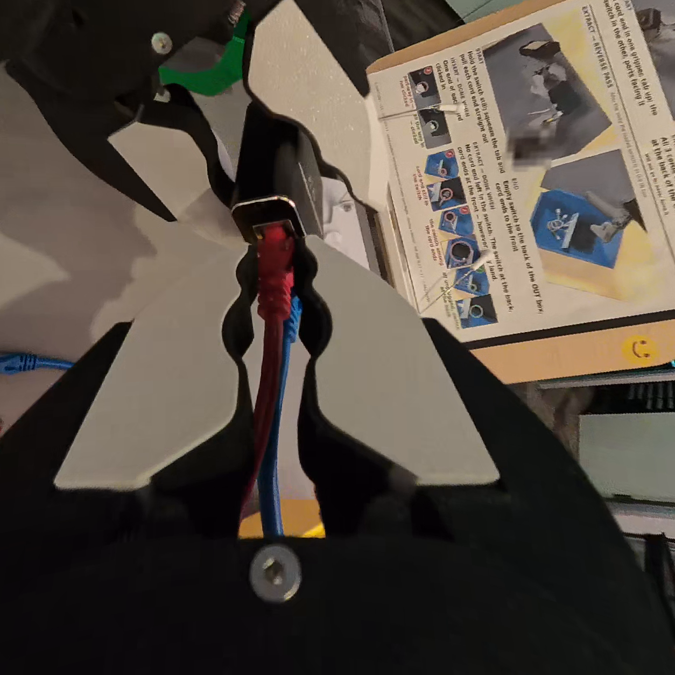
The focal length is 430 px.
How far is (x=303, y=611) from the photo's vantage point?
0.052 metres

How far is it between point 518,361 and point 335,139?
13.05 inches

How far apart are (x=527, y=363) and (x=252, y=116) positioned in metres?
0.350

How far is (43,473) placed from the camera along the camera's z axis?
64 millimetres

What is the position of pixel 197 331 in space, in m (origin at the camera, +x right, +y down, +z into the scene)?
(-0.030, -0.002, 0.090)

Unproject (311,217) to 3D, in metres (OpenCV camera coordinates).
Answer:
(-0.010, -0.044, 0.152)

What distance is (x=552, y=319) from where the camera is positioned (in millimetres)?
410

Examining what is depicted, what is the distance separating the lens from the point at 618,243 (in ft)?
1.281

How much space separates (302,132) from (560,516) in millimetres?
126

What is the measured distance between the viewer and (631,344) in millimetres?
400

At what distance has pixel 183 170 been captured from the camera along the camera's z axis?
0.465 ft

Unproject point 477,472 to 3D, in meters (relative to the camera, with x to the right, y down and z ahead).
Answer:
(0.020, 0.019, 0.072)

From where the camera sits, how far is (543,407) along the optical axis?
386.4cm

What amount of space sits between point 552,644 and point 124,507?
0.053m

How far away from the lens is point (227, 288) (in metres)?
0.103

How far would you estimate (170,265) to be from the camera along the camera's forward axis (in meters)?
0.375
